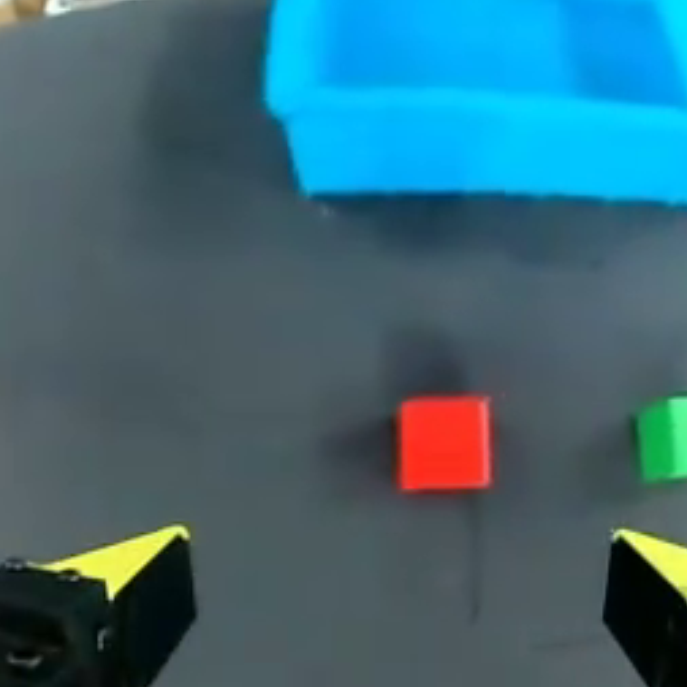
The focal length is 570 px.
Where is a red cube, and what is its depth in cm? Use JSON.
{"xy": [443, 430], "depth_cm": 19.5}
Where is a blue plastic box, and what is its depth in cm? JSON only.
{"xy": [528, 42], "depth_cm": 28.6}
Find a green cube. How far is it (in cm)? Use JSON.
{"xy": [685, 435], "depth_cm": 19.7}
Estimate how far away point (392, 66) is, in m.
0.277
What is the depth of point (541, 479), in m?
0.218
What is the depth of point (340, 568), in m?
0.205
